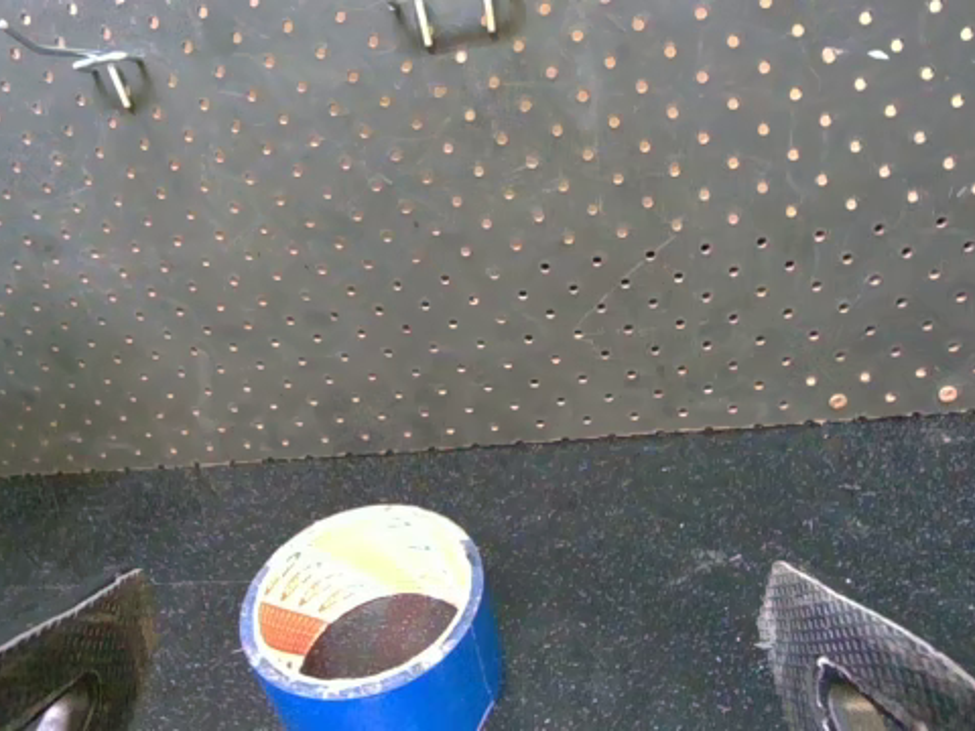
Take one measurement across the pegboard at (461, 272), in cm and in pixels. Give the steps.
Real size ≈ 21.1 cm
Endpoints: (461, 39), (461, 445)
Apparent size = 445 − 39 = 406 px
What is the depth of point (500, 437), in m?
0.381
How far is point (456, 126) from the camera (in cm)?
30.7
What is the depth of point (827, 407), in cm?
34.5
